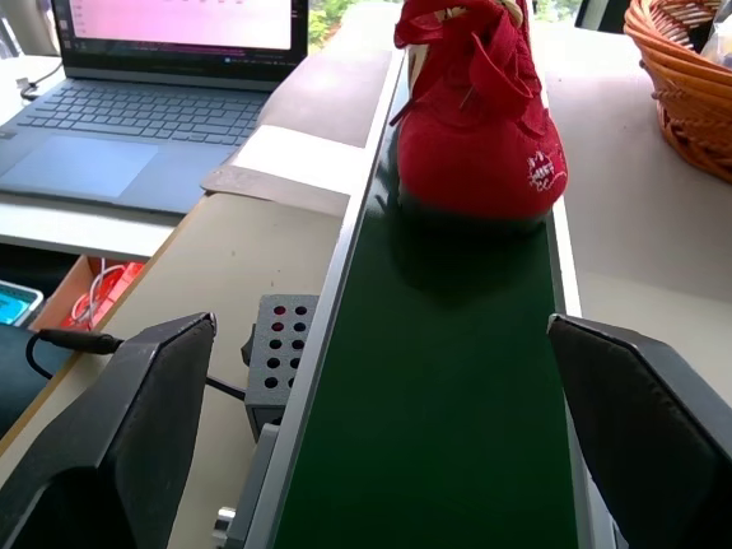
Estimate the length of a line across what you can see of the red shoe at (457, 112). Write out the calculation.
True span ~ 6.2 cm
Edges: (400, 112), (548, 112)
Span in the image = 548 - 400 = 148 px
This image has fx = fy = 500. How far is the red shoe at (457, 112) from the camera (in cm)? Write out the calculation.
Distance = focal length * true span / span in the image = 500 * 6.2 / 148 = 20.9 cm
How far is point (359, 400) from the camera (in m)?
0.15
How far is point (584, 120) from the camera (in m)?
0.41
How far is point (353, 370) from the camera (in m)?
0.16
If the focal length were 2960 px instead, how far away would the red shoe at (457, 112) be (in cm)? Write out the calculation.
Distance = focal length * true span / span in the image = 2960 * 6.2 / 148 = 124.0 cm
